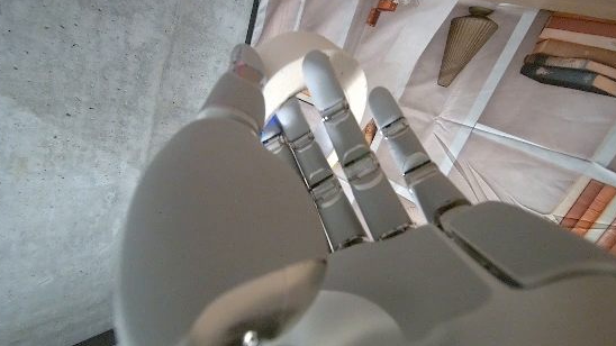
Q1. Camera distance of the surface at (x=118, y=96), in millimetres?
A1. About 770 millimetres.

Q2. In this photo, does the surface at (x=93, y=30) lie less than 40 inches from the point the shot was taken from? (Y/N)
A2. Y.

